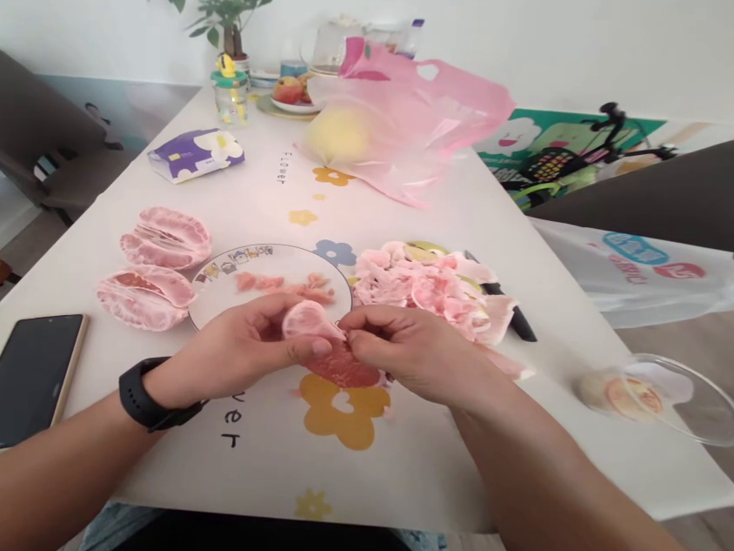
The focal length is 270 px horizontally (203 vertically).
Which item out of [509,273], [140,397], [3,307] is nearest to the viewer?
[140,397]

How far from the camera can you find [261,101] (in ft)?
2.445

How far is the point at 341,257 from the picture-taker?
43.3 centimetres

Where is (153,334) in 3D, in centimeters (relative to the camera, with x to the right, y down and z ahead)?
(-24.9, 9.8, 27.0)

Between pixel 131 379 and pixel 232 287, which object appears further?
pixel 232 287

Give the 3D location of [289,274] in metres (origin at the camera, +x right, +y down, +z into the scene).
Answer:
(-0.105, -0.001, 0.366)

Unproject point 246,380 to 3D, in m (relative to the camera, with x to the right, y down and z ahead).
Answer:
(-0.081, 0.097, 0.177)

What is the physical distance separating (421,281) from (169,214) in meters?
0.338

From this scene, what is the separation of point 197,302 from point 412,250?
0.318 m

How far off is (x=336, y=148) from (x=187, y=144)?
11.41 inches

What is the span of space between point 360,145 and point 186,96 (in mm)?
981

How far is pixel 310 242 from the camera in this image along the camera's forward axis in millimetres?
436

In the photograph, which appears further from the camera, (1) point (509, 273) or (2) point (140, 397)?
(1) point (509, 273)

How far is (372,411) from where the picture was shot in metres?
0.308

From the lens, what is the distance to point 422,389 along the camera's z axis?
0.676 ft

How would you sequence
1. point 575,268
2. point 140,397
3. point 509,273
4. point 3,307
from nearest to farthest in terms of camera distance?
point 140,397
point 3,307
point 509,273
point 575,268

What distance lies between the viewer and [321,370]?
222 mm

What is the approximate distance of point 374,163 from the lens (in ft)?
1.610

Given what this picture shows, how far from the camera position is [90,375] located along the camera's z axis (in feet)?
0.749

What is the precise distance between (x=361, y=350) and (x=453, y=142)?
452mm

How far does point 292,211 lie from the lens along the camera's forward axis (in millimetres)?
470

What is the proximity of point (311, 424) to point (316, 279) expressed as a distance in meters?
0.211

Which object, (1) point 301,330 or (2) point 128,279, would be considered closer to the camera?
(1) point 301,330
